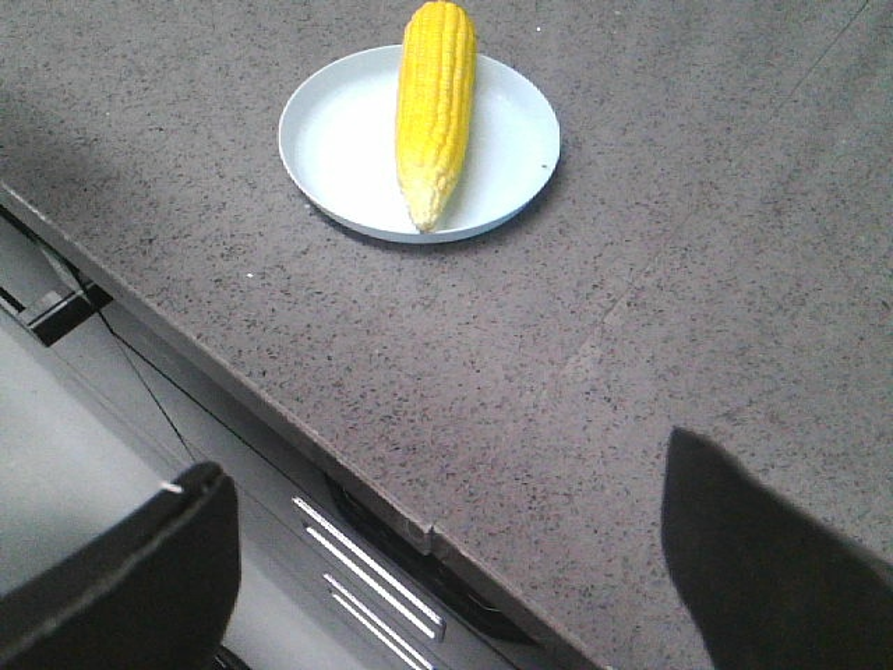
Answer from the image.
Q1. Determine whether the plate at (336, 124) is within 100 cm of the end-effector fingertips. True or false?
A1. True.

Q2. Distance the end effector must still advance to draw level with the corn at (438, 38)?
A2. Something like 0.382 m.

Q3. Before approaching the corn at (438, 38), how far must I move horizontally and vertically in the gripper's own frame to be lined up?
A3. Move the gripper 0.008 m left and 0.084 m up.

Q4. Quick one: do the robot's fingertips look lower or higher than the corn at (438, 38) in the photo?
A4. In the photo, the robot's fingertips appear lower than the corn at (438, 38).

